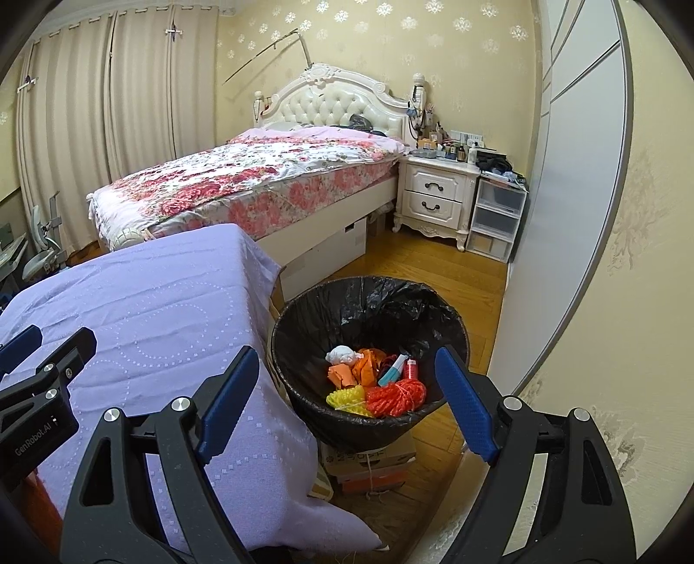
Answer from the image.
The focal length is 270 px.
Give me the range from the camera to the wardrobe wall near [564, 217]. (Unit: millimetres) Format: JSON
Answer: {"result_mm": 464}
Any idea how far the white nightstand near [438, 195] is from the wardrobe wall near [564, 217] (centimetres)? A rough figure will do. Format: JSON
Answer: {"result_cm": 120}
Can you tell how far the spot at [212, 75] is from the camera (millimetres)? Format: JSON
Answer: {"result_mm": 2192}
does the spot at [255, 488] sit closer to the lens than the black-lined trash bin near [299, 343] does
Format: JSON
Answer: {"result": true}
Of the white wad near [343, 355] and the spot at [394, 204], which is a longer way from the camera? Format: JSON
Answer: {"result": "spot at [394, 204]"}
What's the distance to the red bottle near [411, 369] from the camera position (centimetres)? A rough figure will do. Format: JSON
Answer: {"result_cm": 39}
